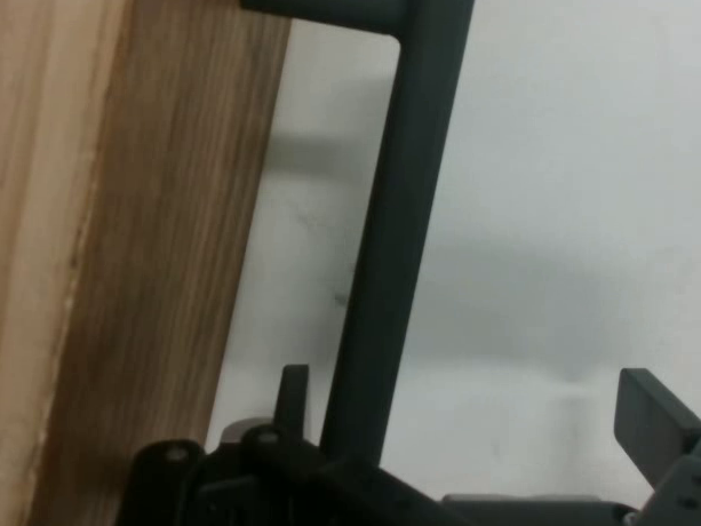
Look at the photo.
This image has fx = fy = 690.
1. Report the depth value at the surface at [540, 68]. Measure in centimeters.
That's 23.1cm.
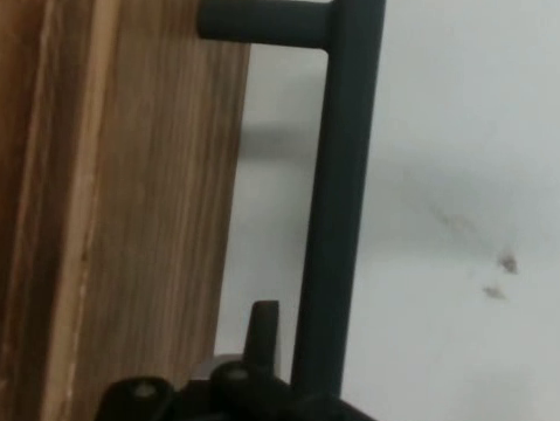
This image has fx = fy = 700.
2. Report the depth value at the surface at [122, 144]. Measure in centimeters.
That's 17.2cm.
